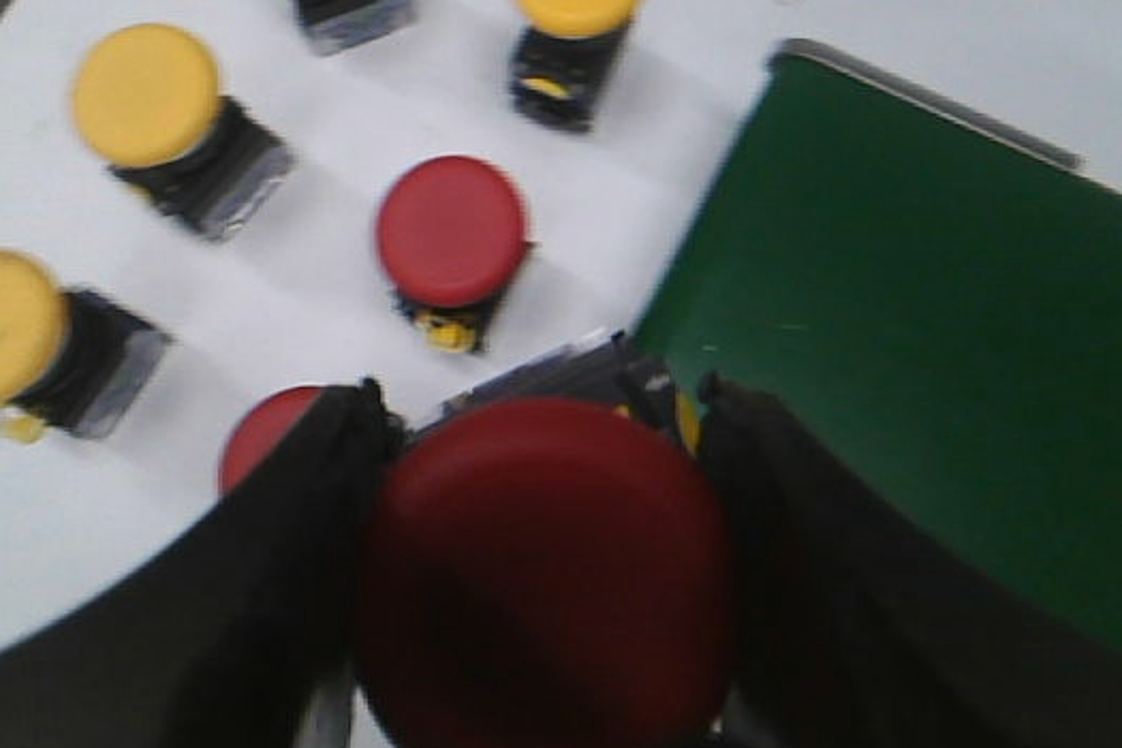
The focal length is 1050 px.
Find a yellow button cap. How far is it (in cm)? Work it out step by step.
Position in the image: (146, 90)
Edges: (73, 113), (218, 77)
Span in the image = sqrt((218 - 73)**2 + (113 - 77)**2) = 149 px
Actual span ~ 3.7 cm
Depth = focal length * actual span / span in the image = 1050 * 3.7 / 149 = 26.1 cm
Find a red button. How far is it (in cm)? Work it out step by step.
Position in the image: (449, 223)
Edges: (452, 157), (452, 306)
Span in the image = 306 - 157 = 149 px
Actual span ~ 3.7 cm
Depth = focal length * actual span / span in the image = 1050 * 3.7 / 149 = 26.1 cm
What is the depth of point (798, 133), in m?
0.27
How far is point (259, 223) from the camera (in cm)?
33.4
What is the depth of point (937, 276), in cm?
25.6
